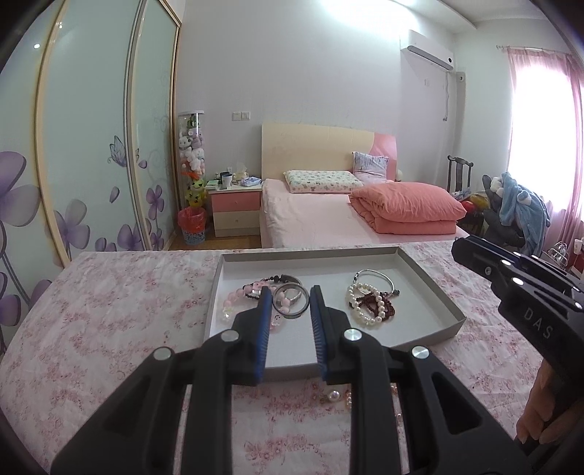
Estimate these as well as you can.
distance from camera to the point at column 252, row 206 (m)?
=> 1.96
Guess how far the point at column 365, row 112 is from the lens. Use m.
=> 2.06
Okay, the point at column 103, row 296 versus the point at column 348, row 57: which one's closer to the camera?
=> point at column 103, row 296
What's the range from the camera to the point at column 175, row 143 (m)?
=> 1.83
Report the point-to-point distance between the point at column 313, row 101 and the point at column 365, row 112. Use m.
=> 0.59
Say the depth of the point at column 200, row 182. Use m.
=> 1.93
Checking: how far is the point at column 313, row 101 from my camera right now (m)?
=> 1.94
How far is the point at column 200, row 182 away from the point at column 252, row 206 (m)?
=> 0.55
